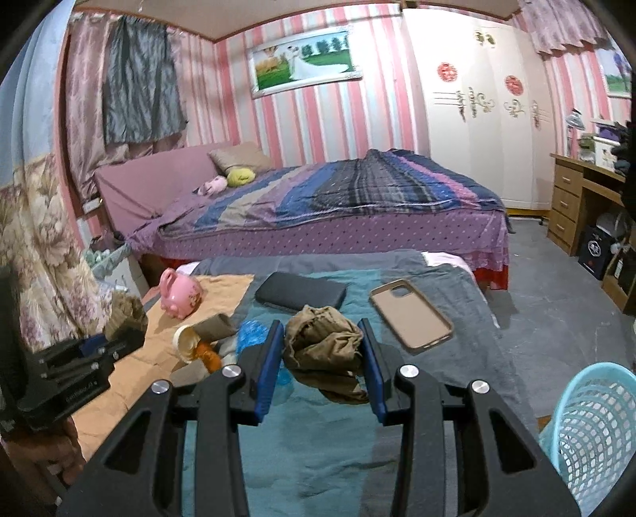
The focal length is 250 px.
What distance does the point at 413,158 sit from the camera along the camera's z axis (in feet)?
6.345

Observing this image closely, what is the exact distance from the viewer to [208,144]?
7.686ft

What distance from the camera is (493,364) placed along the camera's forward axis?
0.220 metres

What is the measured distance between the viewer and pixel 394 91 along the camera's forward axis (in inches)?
84.56

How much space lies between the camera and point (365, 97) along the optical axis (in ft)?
7.409

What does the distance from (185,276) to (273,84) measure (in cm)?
288.9

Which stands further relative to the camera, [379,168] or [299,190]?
[379,168]

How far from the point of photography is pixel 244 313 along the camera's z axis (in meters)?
0.408

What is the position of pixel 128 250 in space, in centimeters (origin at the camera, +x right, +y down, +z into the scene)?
(-119.0, -6.6, 119.3)

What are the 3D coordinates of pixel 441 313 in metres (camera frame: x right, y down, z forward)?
(0.177, 0.075, 0.315)

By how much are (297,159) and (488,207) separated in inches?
94.84

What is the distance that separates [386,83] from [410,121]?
512mm

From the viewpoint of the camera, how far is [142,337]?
0.561 feet

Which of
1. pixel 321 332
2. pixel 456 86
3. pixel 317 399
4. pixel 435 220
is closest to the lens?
pixel 321 332

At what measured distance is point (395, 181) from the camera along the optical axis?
3.541 feet

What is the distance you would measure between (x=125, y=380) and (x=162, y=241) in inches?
43.76

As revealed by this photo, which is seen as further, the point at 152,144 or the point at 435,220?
the point at 152,144
